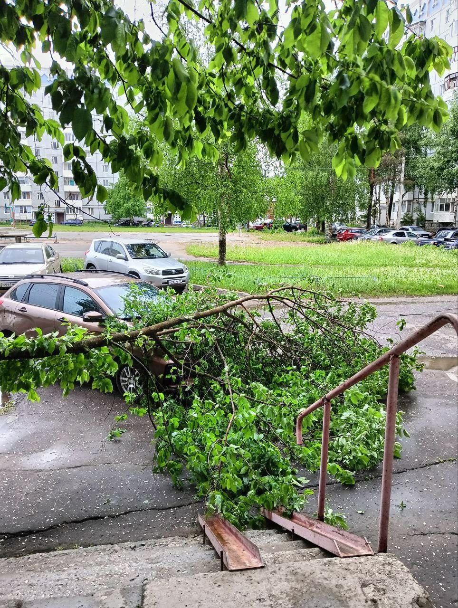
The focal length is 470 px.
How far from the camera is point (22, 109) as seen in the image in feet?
12.1

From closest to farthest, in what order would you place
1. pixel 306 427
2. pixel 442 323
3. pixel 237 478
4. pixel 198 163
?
pixel 442 323 < pixel 237 478 < pixel 306 427 < pixel 198 163

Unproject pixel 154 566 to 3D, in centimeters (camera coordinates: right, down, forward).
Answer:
(-44, 156, 279)

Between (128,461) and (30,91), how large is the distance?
373cm

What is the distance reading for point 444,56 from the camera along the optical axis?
10.1 ft

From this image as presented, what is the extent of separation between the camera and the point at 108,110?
3.56 m

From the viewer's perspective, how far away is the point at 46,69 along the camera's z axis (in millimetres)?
3887

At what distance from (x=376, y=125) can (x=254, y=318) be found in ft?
9.85

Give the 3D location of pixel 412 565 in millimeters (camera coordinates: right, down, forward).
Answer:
(1344, 1923, 3449)

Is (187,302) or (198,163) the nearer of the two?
(187,302)

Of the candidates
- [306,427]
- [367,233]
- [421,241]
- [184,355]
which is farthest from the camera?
[367,233]

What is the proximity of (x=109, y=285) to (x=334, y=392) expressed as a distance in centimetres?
548

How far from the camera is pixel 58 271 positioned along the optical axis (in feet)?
55.2

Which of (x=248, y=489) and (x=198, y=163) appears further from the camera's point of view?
(x=198, y=163)

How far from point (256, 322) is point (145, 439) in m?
1.97

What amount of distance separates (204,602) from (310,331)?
5080mm

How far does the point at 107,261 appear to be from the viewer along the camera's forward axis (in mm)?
15742

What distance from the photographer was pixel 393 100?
2.54m

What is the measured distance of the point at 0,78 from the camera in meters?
3.48

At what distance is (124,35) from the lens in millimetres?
2338

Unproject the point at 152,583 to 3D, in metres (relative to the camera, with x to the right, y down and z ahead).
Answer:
(-0.35, 1.29, 2.17)

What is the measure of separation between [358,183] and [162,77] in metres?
40.1
